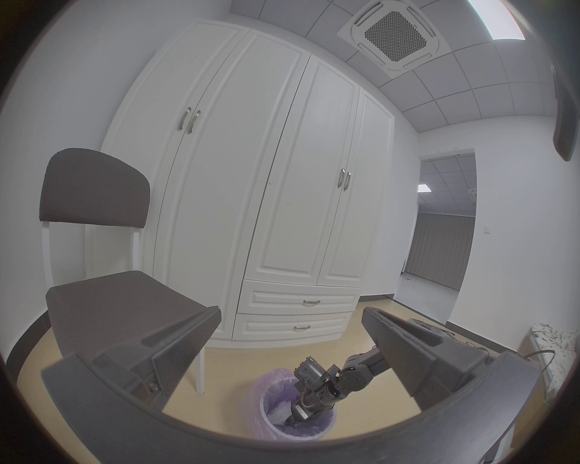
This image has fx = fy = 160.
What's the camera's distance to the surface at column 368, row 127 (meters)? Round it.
0.83 meters

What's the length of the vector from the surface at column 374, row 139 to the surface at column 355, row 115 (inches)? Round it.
8 inches

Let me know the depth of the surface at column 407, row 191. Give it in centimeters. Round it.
193 centimeters

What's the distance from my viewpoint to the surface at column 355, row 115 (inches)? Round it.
31 inches

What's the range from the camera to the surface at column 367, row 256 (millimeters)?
967 millimeters

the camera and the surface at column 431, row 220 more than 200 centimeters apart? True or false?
true

